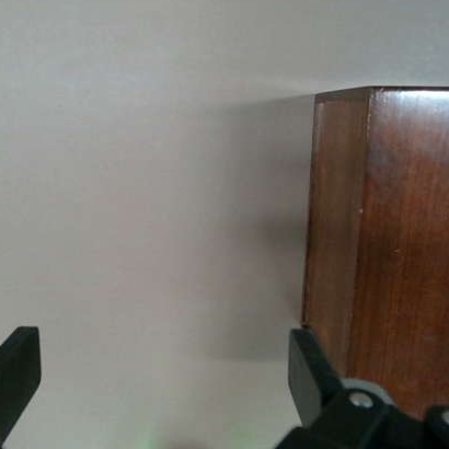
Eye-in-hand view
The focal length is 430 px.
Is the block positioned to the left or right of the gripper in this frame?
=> right
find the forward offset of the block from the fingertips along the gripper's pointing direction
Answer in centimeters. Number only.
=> 23.6
